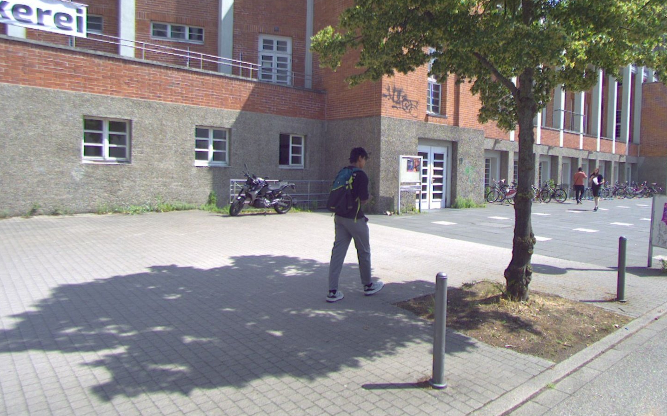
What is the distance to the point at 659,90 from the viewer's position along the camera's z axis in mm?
35456

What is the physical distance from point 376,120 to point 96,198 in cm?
834

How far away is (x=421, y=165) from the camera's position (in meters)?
15.2

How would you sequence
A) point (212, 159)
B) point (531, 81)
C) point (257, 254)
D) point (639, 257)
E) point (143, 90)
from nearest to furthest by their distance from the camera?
point (531, 81)
point (257, 254)
point (639, 257)
point (143, 90)
point (212, 159)

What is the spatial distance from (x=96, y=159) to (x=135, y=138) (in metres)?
1.11

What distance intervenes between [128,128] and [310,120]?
238 inches

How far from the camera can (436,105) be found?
1719 centimetres

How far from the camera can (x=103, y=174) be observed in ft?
40.9

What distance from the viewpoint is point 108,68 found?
12.3m

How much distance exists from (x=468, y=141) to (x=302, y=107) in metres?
6.65

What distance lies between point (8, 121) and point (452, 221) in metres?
11.4

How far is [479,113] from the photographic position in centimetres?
612

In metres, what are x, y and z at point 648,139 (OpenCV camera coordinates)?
(25.82, -5.42, 36.32)

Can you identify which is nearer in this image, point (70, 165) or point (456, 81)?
point (456, 81)

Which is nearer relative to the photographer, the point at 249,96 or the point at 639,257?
the point at 639,257

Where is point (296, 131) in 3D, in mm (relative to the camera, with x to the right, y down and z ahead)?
(-1284, -2600, 16143)

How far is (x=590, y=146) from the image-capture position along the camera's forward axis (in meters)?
30.0

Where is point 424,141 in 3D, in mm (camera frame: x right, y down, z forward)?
(3342, -2310, 16523)

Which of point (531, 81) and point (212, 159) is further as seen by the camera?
point (212, 159)

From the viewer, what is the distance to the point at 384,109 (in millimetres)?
14749

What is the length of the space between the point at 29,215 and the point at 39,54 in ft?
12.3

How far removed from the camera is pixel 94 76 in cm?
1211

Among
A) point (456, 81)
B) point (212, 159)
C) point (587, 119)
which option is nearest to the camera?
point (456, 81)
